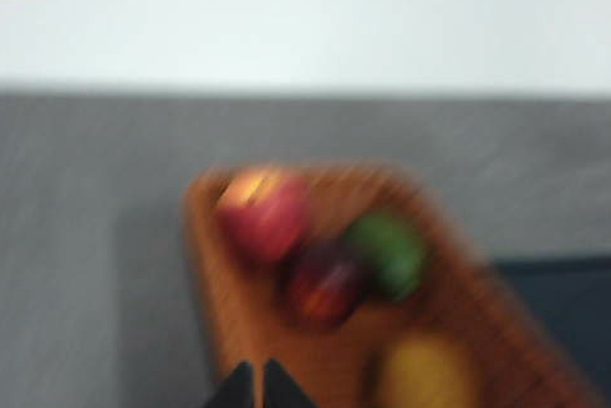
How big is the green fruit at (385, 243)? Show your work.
True size ~ 6.7 cm
Opposite edges: (366, 216), (416, 287)
Apparent size = sqrt((416 - 366)**2 + (287 - 216)**2) = 87 px
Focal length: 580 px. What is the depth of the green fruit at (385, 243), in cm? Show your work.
Distance = focal length * true size / apparent size = 580 * 6.7 / 87 = 44.7 cm
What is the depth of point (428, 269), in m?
0.431
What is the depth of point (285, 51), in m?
0.740
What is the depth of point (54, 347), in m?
0.393
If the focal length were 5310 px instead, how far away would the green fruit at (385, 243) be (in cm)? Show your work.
Distance = focal length * true size / apparent size = 5310 * 6.7 / 87 = 408.9 cm
